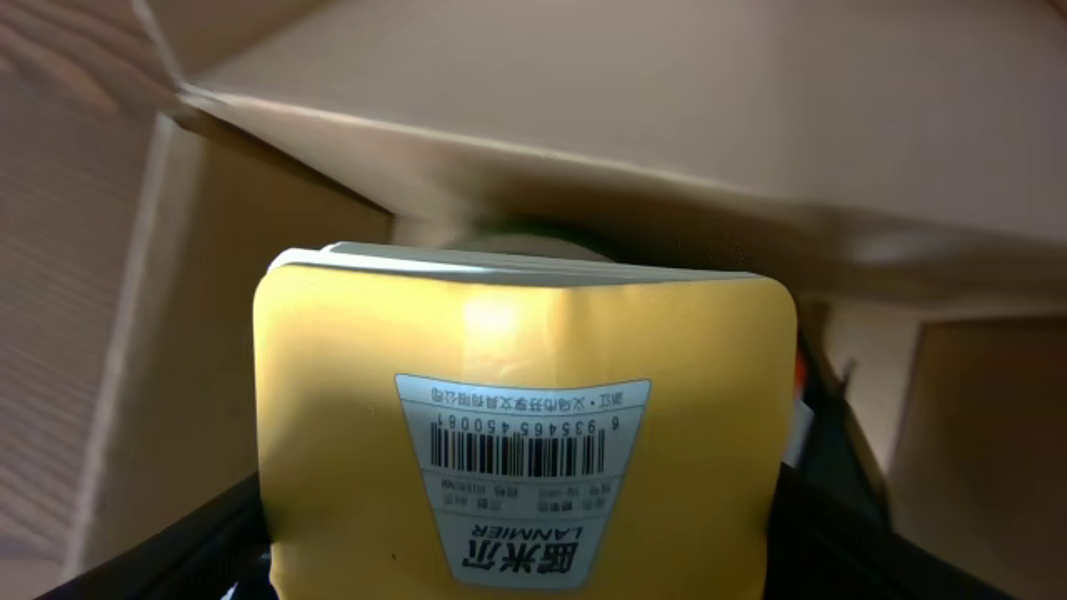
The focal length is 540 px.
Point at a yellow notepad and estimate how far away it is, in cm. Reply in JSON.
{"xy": [524, 405], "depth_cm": 6.7}
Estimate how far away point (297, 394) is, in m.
0.075
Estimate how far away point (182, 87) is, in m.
0.118
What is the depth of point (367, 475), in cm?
7.3
